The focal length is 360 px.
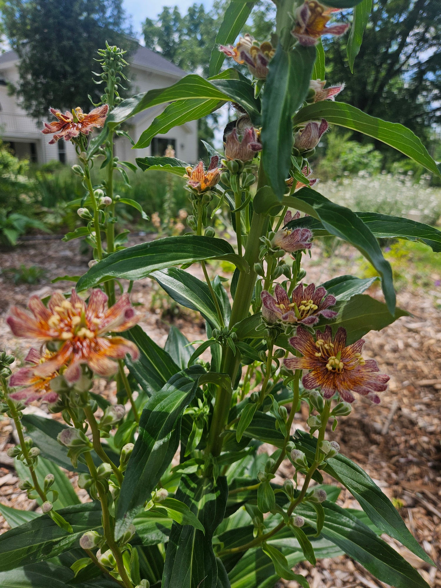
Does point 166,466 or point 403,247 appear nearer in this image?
point 166,466

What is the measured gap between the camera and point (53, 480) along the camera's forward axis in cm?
102

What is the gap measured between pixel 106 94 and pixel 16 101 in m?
18.2

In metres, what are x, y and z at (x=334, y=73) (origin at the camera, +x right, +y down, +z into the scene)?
(6.60, -12.73, 20.83)

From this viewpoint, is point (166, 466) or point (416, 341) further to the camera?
point (416, 341)

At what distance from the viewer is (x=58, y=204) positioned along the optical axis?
7.24 metres

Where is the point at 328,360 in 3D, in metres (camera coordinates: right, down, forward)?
(0.24, 0.15, 0.78)

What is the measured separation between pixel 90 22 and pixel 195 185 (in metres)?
14.7

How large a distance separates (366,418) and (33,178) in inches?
375

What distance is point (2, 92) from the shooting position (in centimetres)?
1659

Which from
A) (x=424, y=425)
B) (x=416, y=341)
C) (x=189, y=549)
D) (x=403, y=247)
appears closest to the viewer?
(x=189, y=549)

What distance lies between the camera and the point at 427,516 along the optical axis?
6.12 ft

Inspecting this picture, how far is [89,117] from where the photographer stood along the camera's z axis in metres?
1.22

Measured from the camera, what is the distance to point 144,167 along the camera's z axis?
1131 mm

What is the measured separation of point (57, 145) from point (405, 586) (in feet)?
60.9

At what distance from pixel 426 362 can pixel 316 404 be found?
282 cm

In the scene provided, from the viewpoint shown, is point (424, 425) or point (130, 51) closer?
point (424, 425)

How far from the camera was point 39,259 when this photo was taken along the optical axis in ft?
17.1

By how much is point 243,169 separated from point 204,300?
0.45 meters

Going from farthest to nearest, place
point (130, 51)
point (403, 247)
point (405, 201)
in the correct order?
point (130, 51)
point (405, 201)
point (403, 247)

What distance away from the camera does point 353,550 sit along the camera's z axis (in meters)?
1.09

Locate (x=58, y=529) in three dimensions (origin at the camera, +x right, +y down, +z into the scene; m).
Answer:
(-0.47, 0.68, 1.04)

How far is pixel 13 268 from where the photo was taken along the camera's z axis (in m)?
4.60
